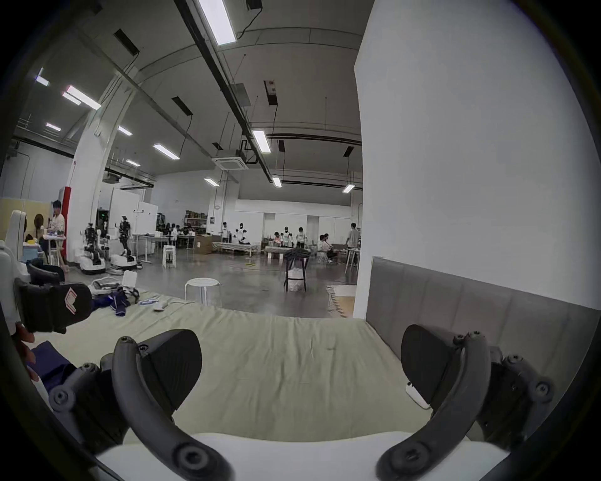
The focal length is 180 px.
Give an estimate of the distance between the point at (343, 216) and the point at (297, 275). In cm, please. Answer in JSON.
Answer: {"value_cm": 584.0}
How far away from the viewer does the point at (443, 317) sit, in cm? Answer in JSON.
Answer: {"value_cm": 38.0}
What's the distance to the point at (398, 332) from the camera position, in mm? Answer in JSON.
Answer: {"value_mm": 602}
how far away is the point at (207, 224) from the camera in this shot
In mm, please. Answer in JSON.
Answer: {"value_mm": 8049}
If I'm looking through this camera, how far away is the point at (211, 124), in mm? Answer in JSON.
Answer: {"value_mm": 5608}
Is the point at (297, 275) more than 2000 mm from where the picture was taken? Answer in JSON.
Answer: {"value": true}
